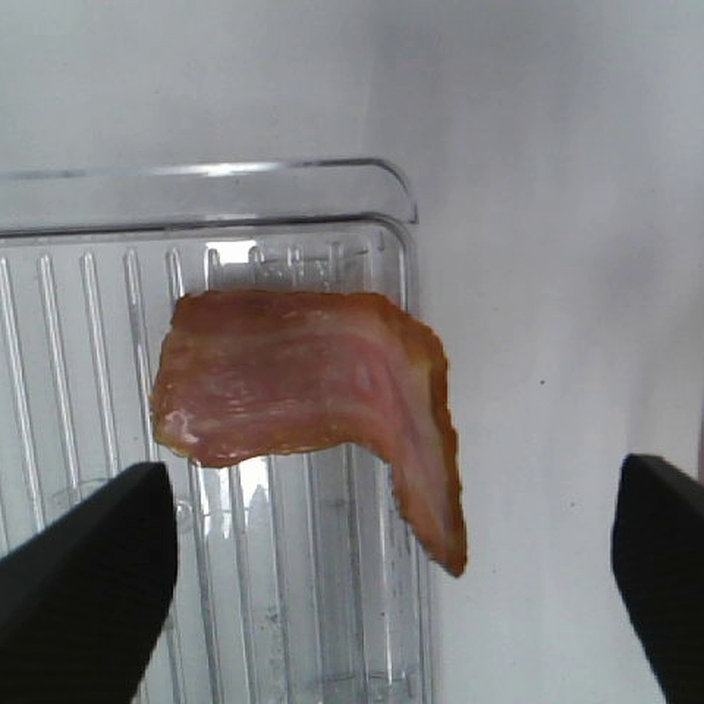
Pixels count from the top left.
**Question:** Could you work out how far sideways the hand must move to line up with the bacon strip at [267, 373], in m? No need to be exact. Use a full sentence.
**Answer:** Compared with the fingertips, the bacon strip at [267, 373] sits off to the side by 0.03 meters left.

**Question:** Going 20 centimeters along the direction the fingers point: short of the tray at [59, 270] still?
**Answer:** no

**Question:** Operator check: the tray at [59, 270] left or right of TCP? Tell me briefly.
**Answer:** The tray at [59, 270] lies to the gripper's left.

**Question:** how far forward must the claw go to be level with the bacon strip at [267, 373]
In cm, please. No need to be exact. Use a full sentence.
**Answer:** The bacon strip at [267, 373] lies ahead of the gripper tips, along the gripper axis, by 8 centimeters.

